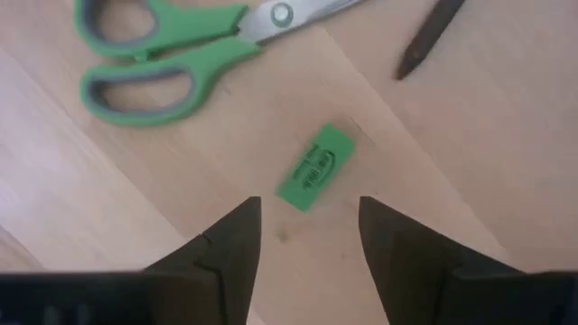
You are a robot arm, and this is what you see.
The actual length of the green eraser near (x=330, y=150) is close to 1.9 inches.
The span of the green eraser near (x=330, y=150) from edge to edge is 0.8 inches.
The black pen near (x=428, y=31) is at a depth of 5.2 inches.
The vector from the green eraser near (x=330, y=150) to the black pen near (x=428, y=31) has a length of 2.8 inches.
